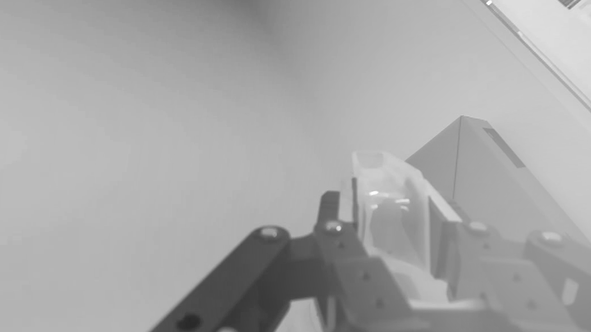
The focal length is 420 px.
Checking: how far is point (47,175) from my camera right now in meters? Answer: 0.636
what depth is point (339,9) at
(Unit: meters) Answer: 1.279
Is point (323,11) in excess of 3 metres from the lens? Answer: no
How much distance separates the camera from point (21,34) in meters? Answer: 0.784
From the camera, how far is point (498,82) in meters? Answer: 0.990
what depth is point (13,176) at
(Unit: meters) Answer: 0.607
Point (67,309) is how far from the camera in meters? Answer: 0.536
